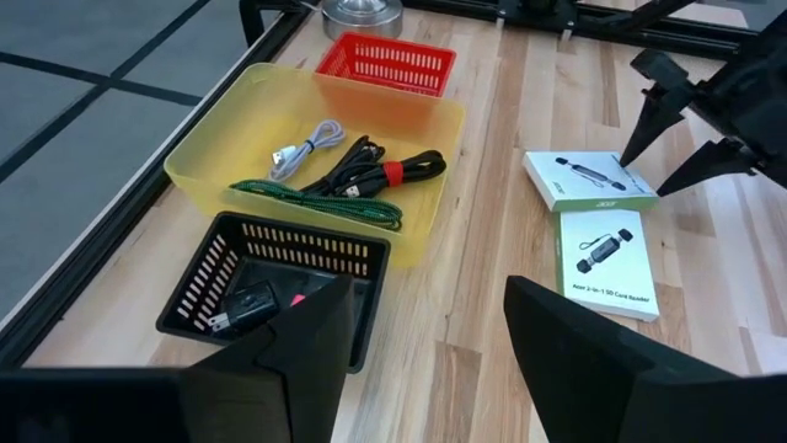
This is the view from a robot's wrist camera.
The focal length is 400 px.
Input: Lateral avoidance of the black basket at (255, 247): which direction should the gripper move?
Output: right
Input: In this view, is the yellow bin at (272, 108) located to the left of the fingertips? Yes or no?
Output: yes
Input: Starting from the black basket at (255, 247), which way in the image do you go to reach the yellow bin at (272, 108): up or down?
Output: up
